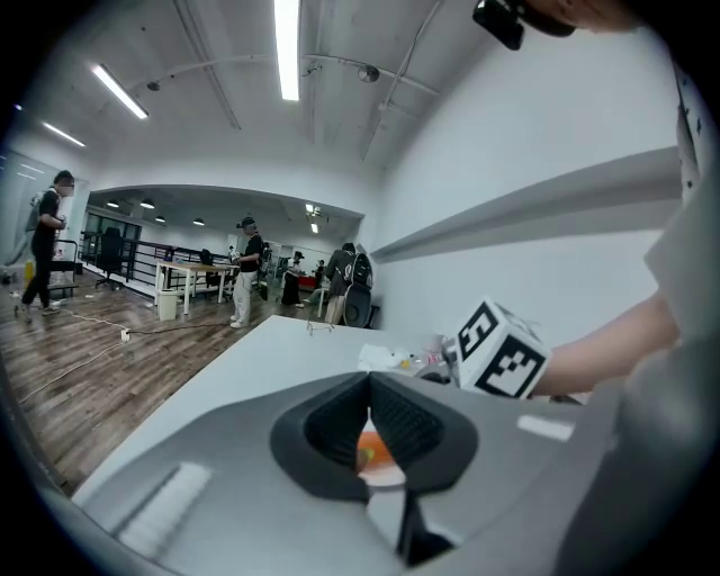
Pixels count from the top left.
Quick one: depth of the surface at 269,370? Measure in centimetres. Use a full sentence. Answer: The surface at 269,370 is at a depth of 36.2 cm.
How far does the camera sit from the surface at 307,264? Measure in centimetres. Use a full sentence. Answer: The surface at 307,264 is at a depth of 441.0 cm.
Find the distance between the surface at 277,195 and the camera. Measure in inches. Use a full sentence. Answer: From where the picture was taken, the surface at 277,195 is about 89.1 in away.
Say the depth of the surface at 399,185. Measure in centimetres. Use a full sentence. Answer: Looking through the camera, the surface at 399,185 is about 178.3 cm away.
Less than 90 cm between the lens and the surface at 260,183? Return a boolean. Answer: false
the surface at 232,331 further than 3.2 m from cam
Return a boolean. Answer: false
